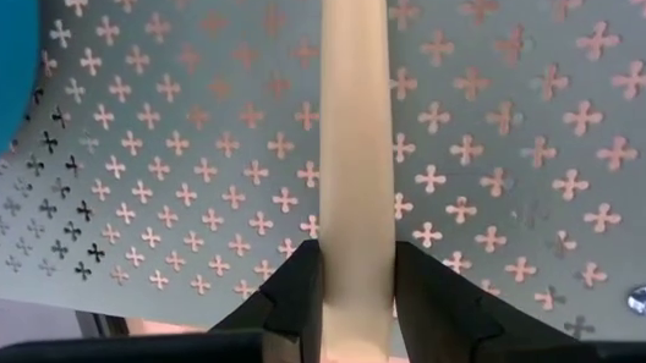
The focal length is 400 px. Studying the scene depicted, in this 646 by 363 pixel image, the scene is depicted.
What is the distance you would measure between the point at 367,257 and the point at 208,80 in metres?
0.059

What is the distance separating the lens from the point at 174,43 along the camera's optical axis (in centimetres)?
9.7

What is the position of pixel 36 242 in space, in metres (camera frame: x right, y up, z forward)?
(-0.100, -0.021, 0.136)

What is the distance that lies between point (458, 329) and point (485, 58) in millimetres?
55

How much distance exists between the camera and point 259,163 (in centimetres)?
10.4

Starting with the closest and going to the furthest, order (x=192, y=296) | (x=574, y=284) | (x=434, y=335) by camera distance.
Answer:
1. (x=434, y=335)
2. (x=574, y=284)
3. (x=192, y=296)

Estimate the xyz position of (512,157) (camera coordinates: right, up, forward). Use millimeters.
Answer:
(42, 5, 89)

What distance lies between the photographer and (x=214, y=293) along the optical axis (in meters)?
0.126

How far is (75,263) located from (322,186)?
9.9 centimetres

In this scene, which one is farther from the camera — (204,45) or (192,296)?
(192,296)

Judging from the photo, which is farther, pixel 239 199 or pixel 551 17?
pixel 239 199

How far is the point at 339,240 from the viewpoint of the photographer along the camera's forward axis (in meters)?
0.095

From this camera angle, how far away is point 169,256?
0.406 ft

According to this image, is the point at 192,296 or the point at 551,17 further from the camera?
the point at 192,296

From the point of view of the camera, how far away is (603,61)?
0.078 metres

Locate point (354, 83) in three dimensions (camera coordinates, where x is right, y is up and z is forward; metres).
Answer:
(0.007, 0.021, 0.087)

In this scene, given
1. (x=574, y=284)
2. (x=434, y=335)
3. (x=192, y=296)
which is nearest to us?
(x=434, y=335)

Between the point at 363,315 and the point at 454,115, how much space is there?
0.053 m

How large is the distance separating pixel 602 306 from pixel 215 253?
4.11 inches

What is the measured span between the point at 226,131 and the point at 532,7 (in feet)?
0.242

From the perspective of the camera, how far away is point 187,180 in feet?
0.365

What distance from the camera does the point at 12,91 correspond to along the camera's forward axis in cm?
10.5

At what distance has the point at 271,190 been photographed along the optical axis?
106 millimetres
